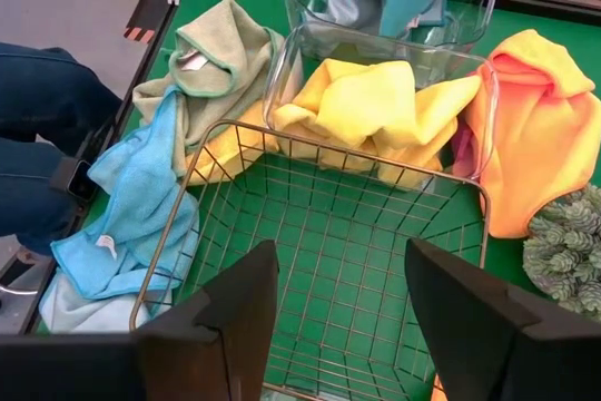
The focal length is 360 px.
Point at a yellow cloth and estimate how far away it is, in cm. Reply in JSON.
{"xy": [356, 110], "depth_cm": 37.2}
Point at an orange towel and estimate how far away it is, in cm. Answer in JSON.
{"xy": [540, 167], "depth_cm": 42.0}
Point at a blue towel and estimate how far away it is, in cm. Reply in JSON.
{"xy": [104, 267], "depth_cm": 41.8}
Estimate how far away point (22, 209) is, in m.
0.59
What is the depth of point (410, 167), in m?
0.35
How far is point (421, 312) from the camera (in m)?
0.10
